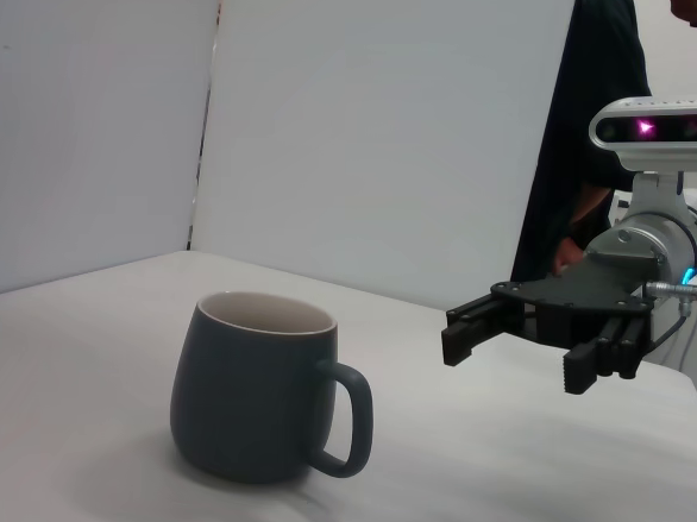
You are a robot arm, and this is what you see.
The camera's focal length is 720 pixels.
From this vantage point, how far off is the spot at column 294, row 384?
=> About 38.8 cm.
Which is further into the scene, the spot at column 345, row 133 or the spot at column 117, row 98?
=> The spot at column 345, row 133.
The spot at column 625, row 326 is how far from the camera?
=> About 35.5 cm.
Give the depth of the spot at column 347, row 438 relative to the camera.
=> About 47.4 cm.
